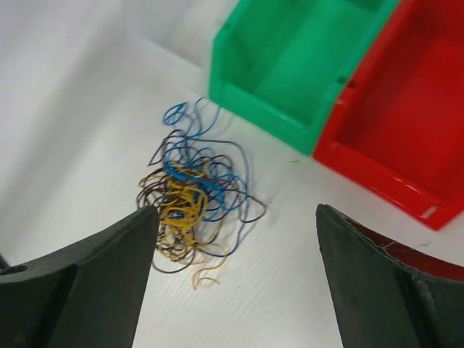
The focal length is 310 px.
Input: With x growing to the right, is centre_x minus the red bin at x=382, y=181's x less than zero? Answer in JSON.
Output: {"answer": "yes"}
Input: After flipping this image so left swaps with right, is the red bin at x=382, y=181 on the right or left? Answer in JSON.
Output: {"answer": "left"}
